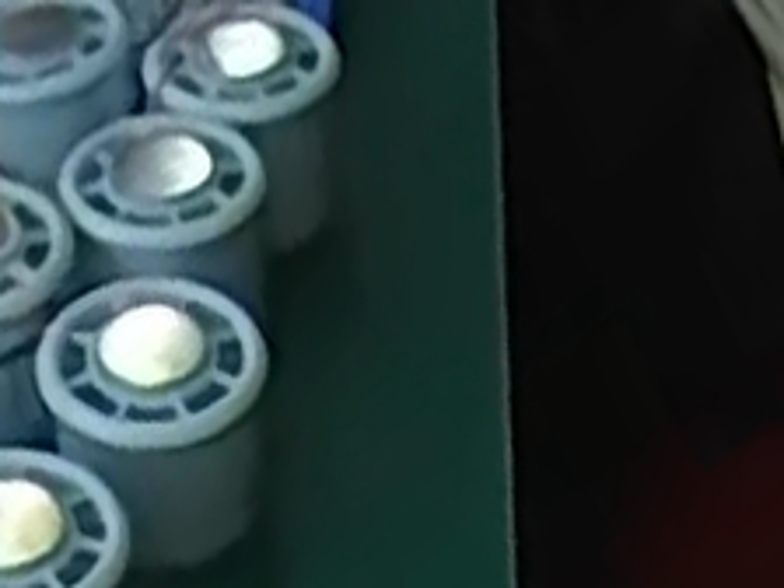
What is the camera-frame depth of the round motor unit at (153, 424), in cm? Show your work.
Edges: (151, 278), (151, 570)
Physical span across the line of sight ≈ 7.6 cm
Span in the image = 570 - 278 = 292 px
Focal length ≈ 2190 px
Depth = focal length · physical span / span in the image = 2190 · 7.6 / 292 = 57.0 cm
